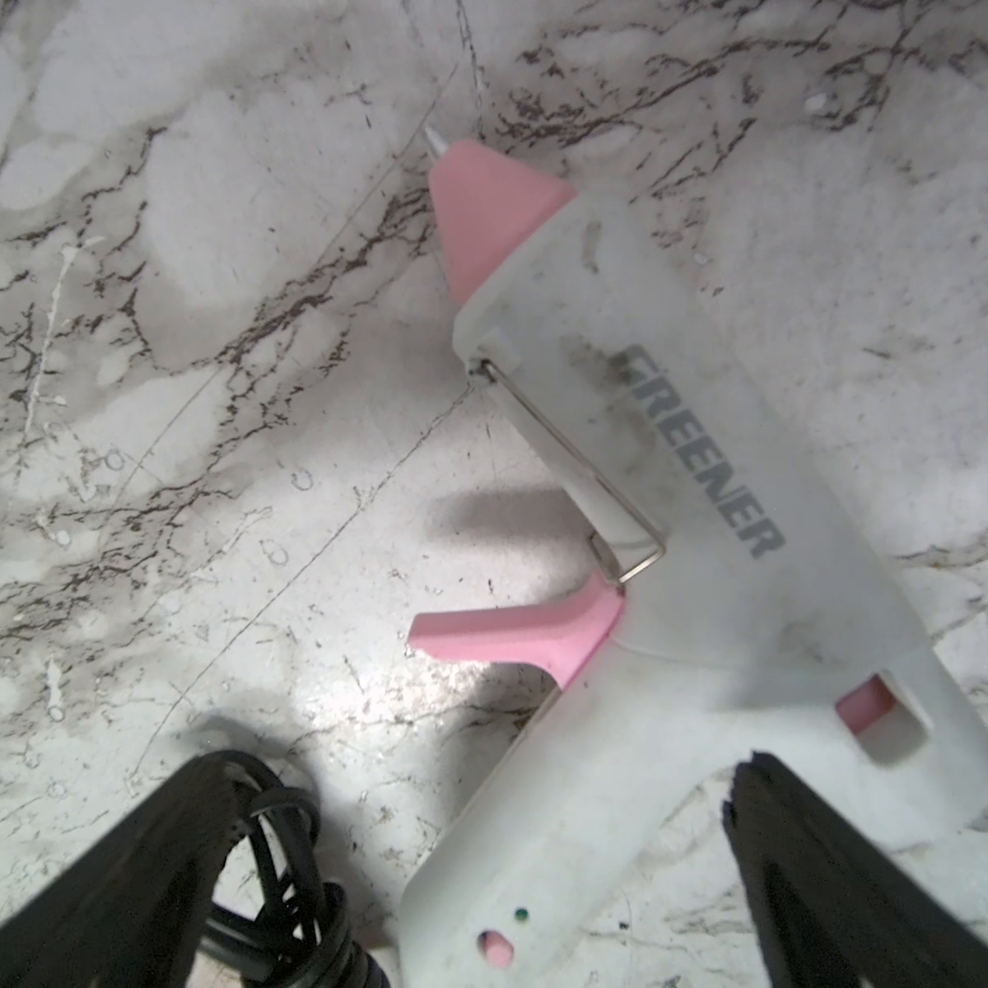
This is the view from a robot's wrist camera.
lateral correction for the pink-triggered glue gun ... Right
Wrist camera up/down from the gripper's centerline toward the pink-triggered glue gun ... Up
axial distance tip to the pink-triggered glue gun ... 2 centimetres
